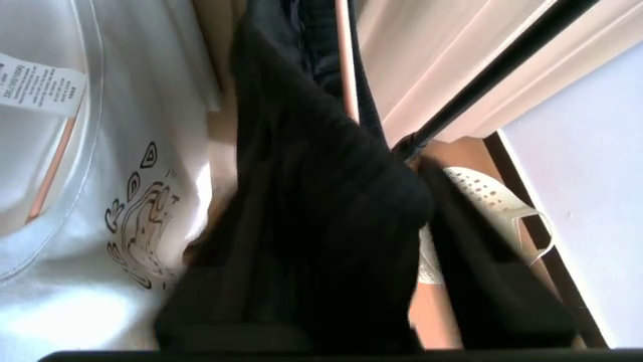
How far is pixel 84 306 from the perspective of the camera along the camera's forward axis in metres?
0.241

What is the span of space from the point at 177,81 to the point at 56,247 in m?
0.247

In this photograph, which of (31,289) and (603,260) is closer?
(31,289)

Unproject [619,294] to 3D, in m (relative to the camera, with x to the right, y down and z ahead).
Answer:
(1.053, 0.402, 1.133)

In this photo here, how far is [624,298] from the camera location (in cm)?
112.3

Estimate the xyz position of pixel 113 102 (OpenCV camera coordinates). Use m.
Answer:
(-0.172, -0.065, 0.273)

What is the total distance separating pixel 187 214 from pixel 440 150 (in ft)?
3.680

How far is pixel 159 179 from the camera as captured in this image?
418mm

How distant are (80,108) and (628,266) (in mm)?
1520

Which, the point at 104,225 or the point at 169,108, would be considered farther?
the point at 169,108

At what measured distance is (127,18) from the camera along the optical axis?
0.902 ft

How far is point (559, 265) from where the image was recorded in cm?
130.4

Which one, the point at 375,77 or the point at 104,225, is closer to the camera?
the point at 104,225

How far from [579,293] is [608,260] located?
0.664ft

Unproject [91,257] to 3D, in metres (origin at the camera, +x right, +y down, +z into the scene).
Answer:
(-0.185, 0.064, 0.266)

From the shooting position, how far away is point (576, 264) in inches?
49.00

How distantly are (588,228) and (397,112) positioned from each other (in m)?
0.892

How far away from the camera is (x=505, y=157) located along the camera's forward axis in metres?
1.451

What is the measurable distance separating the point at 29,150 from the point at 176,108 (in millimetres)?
252

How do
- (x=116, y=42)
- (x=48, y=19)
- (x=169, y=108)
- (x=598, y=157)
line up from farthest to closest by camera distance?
(x=598, y=157)
(x=169, y=108)
(x=116, y=42)
(x=48, y=19)

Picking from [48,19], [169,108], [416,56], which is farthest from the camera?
[416,56]

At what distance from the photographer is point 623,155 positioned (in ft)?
3.438

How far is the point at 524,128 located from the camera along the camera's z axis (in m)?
1.332
